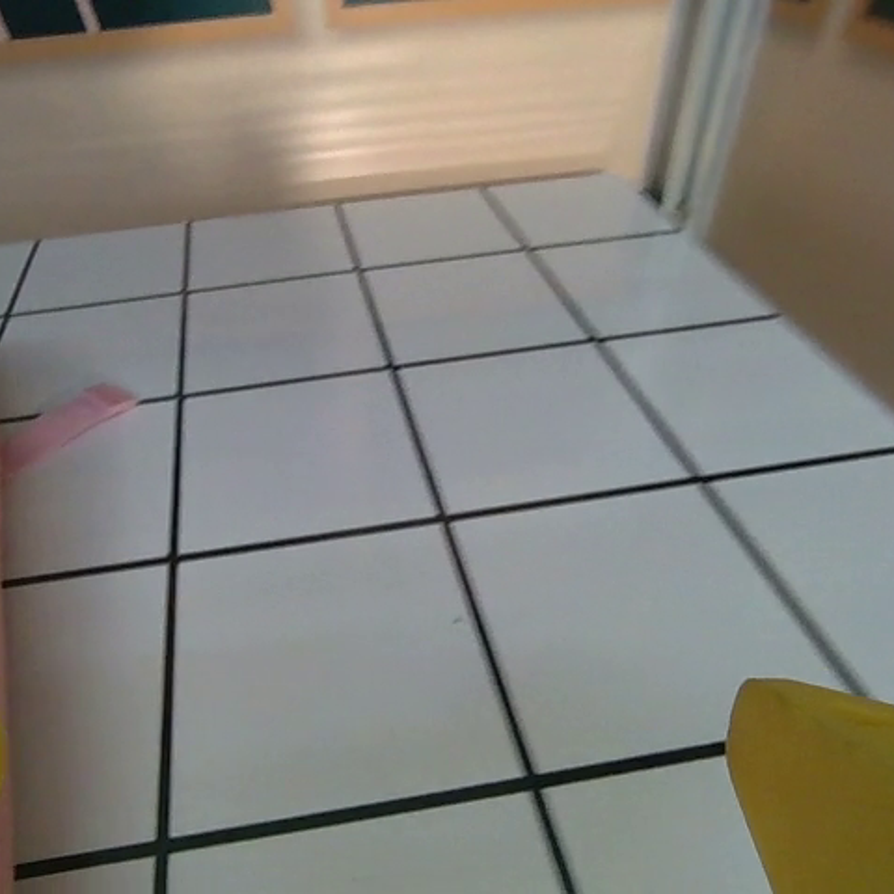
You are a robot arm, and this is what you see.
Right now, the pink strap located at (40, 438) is twenty-seven centimetres from the gripper tips.
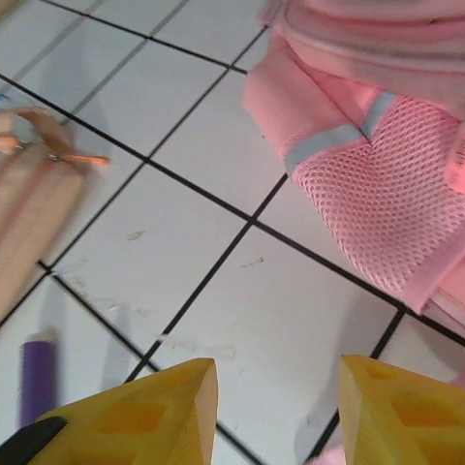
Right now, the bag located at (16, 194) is twenty-three centimetres from the gripper tips.
